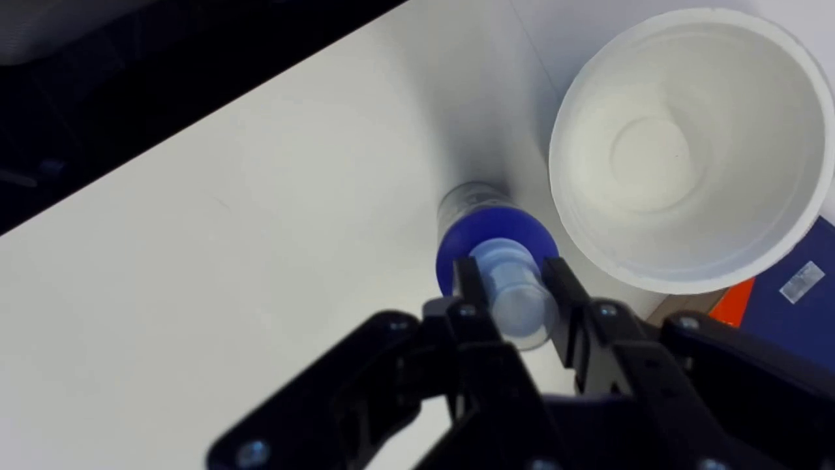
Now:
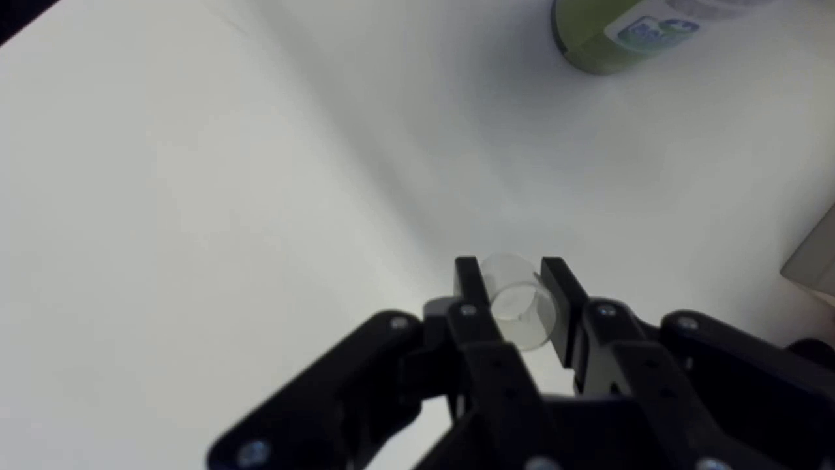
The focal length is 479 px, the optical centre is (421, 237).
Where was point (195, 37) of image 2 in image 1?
[191, 205]
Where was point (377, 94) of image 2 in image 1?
[315, 251]
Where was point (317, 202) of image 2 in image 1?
[269, 319]
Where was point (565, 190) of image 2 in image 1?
hidden
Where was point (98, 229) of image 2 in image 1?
[111, 324]
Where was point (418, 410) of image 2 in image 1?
on the gripper
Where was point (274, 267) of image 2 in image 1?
[237, 359]
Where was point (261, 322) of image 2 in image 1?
[225, 396]
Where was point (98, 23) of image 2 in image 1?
[124, 191]
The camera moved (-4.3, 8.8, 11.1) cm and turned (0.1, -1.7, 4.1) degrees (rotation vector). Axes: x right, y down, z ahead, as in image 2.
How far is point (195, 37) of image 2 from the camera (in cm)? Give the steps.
Same point in image 1: (191, 205)
Lens distortion: small
With the camera's turn undone = (191, 205) rotated by (-0.1, 1.7, -4.1) degrees = (207, 222)
Shift in y = 222 - 37 = 185 px
Pixels from centre = 222 - 237 = -15 px
Depth = (focal length · move down - pixels from centre · move ahead) / shift = (479 · 8.8 - (-15) · 11.1) / 185 = (4215.2 - (-166.5)) / 185 = 4381.7 / 185 = 23.7 cm
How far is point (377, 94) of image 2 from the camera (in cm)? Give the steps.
Same point in image 1: (315, 251)
Lens distortion: small
With the camera's turn undone = (315, 251) rotated by (-0.1, 1.7, -4.1) degrees = (331, 259)
Shift in y = 259 - 94 = 165 px
Pixels from centre = 259 - 237 = 22 px
Depth = (focal length · move down - pixels from centre · move ahead) / shift = (479 · 8.8 - 22 · 11.1) / 165 = (4215.2 - 244.2) / 165 = 3971 / 165 = 24.1 cm
